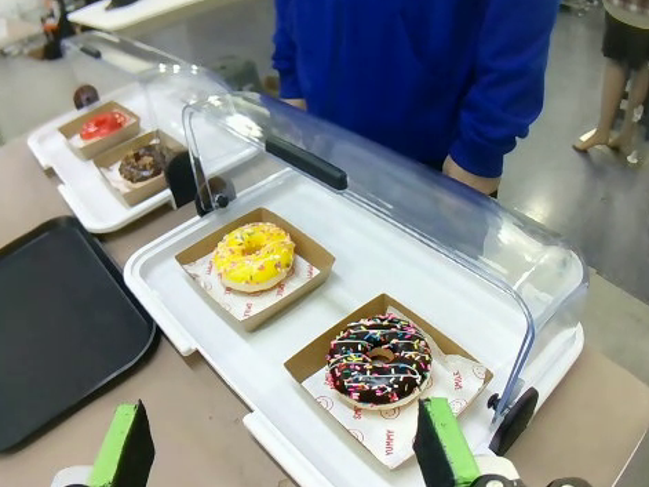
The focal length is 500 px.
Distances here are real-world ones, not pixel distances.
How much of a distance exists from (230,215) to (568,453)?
1.582ft

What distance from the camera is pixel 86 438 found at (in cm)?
42.5

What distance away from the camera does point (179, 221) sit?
0.67 m

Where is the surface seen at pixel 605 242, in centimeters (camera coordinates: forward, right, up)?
(174.2, 110.4, 1.0)

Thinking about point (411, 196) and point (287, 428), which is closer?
point (411, 196)

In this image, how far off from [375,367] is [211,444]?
16.5 centimetres

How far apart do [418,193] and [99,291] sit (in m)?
0.42

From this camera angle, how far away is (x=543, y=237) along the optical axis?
1.115 feet

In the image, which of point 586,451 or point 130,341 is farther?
point 130,341

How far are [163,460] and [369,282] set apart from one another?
0.942 feet

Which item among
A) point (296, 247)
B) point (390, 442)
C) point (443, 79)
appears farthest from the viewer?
point (443, 79)

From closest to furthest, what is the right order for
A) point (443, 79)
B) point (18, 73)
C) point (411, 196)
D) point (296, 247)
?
point (411, 196) → point (296, 247) → point (443, 79) → point (18, 73)

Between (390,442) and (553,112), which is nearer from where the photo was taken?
(390,442)

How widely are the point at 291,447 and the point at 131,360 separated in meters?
0.20

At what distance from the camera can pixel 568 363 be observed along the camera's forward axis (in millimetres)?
422

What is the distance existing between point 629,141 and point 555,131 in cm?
39.7

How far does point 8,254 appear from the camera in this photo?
2.119ft

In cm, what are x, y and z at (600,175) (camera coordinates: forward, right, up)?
(206.6, 128.6, 32.0)

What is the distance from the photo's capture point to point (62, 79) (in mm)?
3556

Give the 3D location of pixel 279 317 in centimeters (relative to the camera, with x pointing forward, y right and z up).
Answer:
(52.0, -4.8, -7.9)

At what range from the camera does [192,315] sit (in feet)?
1.74

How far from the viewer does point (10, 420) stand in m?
0.44

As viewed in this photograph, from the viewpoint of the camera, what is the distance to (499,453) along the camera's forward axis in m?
0.36
